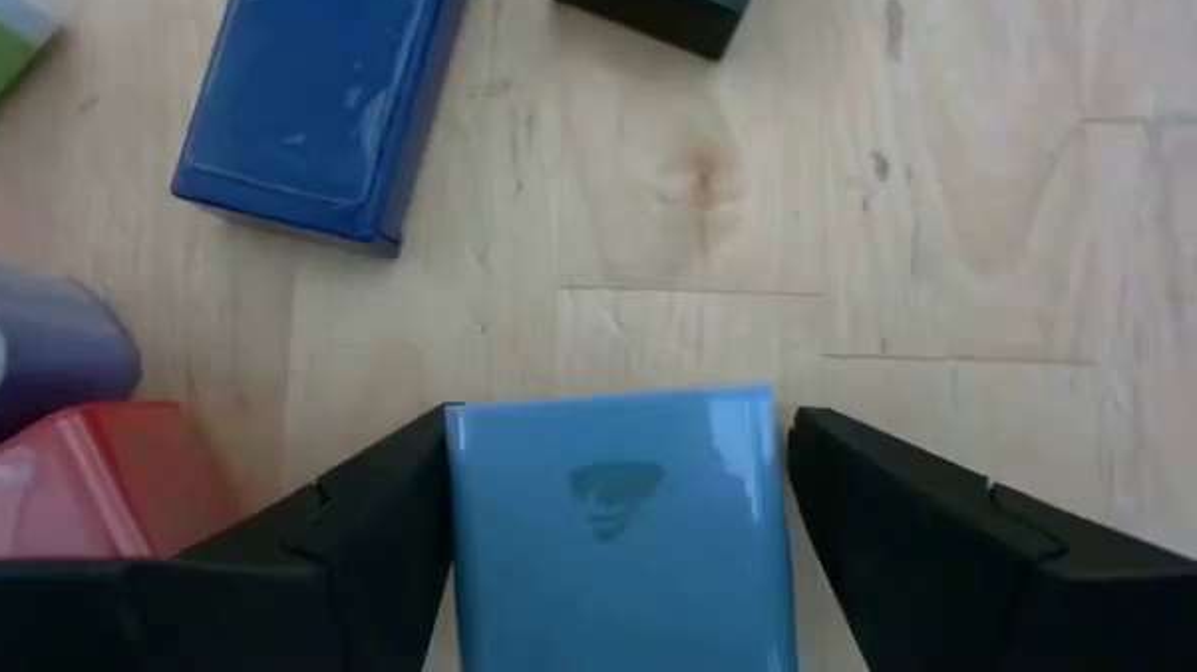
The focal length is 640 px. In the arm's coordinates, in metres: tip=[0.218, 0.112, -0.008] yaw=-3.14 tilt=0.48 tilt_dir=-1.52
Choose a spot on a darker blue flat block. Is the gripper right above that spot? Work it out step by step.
Darker blue flat block: at (333, 84)
Spot straight below the gripper: (625, 424)
Gap right in the image: about -0.047 m
Gap up in the image: about 0.053 m
Image right, in the arm's axes = (cos(yaw), sin(yaw)) = (cos(-3.14), sin(-3.14)) = (-1.000, -0.002)
Image up, in the arm's axes = (-sin(yaw), cos(yaw)) = (0.002, -1.000)
Move = gap right * image right + gap up * image up = -0.047 * (-1.000, -0.002) + 0.053 * (0.002, -1.000) = (0.047, -0.053) m
New position = tip + move = (0.218, 0.112) + (0.047, -0.053) = (0.265, 0.059) m
Length of the move = sqrt(0.047^2 + (-0.053)^2) = 0.071 m
Lined up (within 0.02 m)? 0.071 >= 0.02, so no
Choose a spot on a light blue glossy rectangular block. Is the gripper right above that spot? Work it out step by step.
Light blue glossy rectangular block: at (621, 535)
Spot straight below the gripper: (625, 424)
Gap right in the image: about -0.003 m
Gap up in the image: about -0.012 m
Image right, in the arm's axes = (cos(yaw), sin(yaw)) = (cos(-3.14), sin(-3.14)) = (-1.000, -0.002)
Image up, in the arm's axes = (-sin(yaw), cos(yaw)) = (0.002, -1.000)
Move = gap right * image right + gap up * image up = -0.003 * (-1.000, -0.002) + (-0.012) * (0.002, -1.000) = (0.003, 0.012) m
New position = tip + move = (0.218, 0.112) + (0.003, 0.012) = (0.221, 0.124) m
Length of the move = sqrt(0.003^2 + 0.012^2) = 0.012 m
Lined up (within 0.02 m)? 0.012 < 0.02, so yes
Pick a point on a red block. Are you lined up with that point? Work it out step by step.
Red block: at (64, 482)
Spot straight below the gripper: (625, 424)
Gap right in the image: about -0.077 m
Gap up in the image: about -0.007 m
Image right, in the arm's axes = (cos(yaw), sin(yaw)) = (cos(-3.14), sin(-3.14)) = (-1.000, -0.002)
Image up, in the arm's axes = (-sin(yaw), cos(yaw)) = (0.002, -1.000)
Move = gap right * image right + gap up * image up = -0.077 * (-1.000, -0.002) + (-0.007) * (0.002, -1.000) = (0.077, 0.007) m
New position = tip + move = (0.218, 0.112) + (0.077, 0.007) = (0.295, 0.119) m
Length of the move = sqrt(0.077^2 + 0.007^2) = 0.077 m
Lined up (within 0.02 m)? 0.077 >= 0.02, so no
